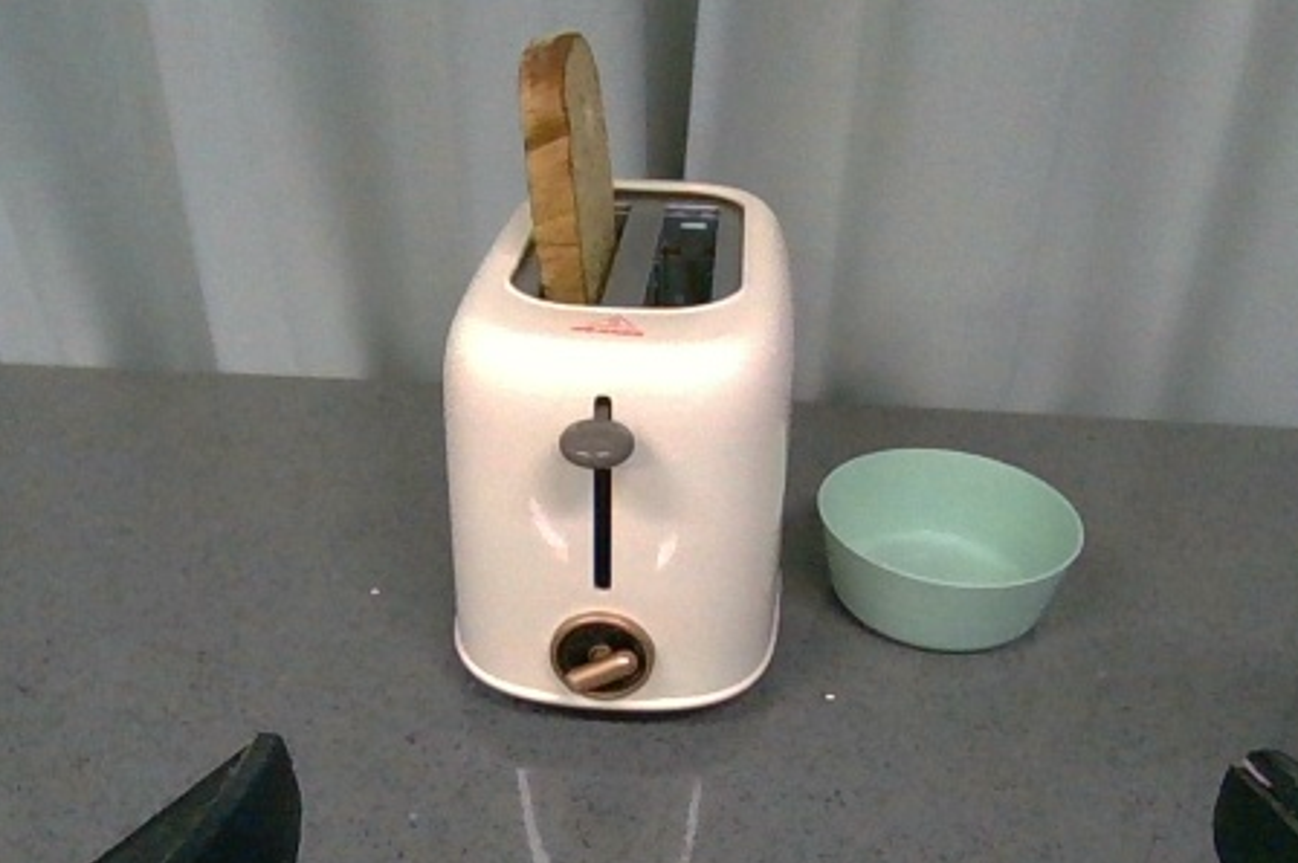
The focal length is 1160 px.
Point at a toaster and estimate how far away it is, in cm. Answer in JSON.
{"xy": [618, 430], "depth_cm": 37.6}
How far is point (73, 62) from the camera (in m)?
0.661
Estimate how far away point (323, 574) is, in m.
0.558
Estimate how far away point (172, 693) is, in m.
0.482
